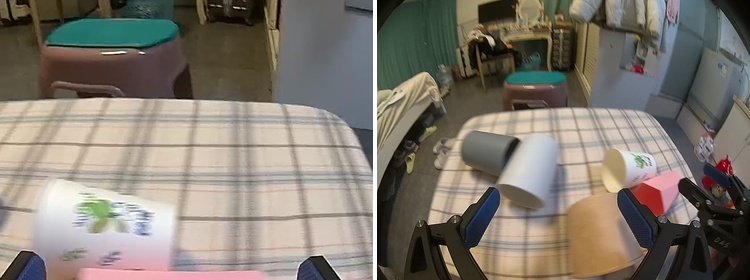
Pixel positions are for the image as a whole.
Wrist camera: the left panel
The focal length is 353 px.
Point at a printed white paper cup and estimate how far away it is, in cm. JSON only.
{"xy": [105, 234], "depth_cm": 19.1}
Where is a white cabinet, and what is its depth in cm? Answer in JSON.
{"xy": [371, 5], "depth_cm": 97.1}
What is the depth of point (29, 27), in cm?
243.8
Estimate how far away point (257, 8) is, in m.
2.163
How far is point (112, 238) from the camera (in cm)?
19.1
